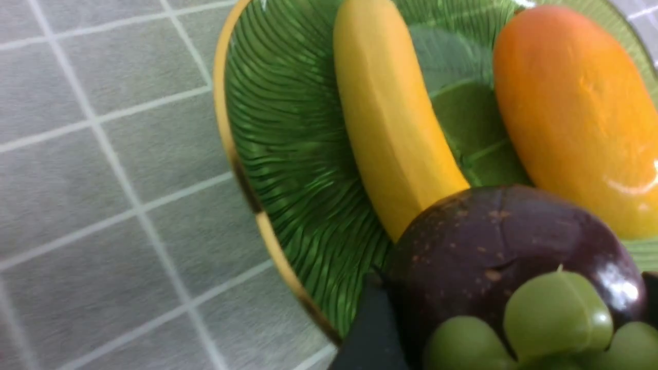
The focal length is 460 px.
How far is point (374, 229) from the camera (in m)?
0.196
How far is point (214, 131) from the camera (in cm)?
19.8
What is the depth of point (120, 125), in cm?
18.5
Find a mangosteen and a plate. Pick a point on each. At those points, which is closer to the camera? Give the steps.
Mangosteen: at (503, 246), depth ≈ 9.0 cm
Plate: at (288, 154), depth ≈ 19.0 cm
Comparison: 9.0 < 19.0
Closer: mangosteen
